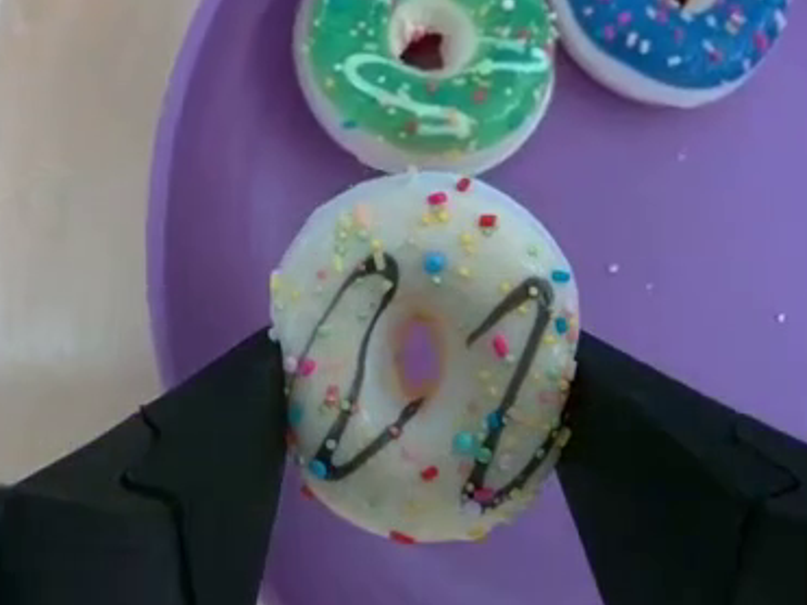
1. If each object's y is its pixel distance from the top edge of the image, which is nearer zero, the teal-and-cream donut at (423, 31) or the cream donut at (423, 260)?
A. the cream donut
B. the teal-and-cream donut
B.
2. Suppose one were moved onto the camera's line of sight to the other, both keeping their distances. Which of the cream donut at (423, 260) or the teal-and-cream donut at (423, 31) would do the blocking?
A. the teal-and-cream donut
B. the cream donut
B.
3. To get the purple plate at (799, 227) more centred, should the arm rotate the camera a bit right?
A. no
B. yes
B.
